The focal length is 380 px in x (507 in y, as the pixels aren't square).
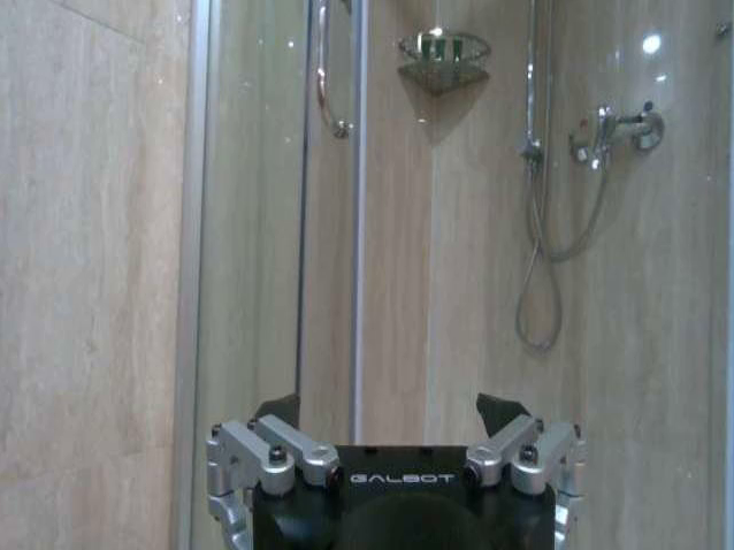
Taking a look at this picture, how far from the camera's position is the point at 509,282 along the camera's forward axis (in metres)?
1.126

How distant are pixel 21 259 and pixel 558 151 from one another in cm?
120.0

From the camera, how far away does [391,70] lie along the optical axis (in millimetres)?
1204

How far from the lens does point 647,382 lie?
0.875m

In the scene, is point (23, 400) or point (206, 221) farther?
point (206, 221)

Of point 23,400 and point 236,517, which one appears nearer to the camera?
point 236,517

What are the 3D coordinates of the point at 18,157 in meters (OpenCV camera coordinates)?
(-0.544, -0.138, 0.590)

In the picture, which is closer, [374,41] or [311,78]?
[311,78]

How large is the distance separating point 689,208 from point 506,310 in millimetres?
464

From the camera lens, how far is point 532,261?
1.075 metres

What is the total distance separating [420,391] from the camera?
1300 mm

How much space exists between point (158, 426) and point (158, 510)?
123mm

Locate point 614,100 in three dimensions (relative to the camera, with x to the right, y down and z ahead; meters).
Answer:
(0.638, -0.337, 0.957)

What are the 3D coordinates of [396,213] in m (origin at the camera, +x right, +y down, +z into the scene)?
(0.095, -0.150, 1.216)

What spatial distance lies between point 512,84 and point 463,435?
84.3cm

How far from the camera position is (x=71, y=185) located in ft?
2.081

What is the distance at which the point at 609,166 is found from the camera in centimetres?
95.9

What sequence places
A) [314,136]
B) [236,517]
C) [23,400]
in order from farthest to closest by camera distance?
[23,400] > [314,136] > [236,517]

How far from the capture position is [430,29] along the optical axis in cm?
132.9

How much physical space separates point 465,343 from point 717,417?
0.610 metres

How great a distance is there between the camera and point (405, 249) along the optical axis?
1.246 m

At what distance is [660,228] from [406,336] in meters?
0.717

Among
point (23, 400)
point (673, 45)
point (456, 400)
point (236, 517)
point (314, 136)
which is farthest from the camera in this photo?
point (456, 400)
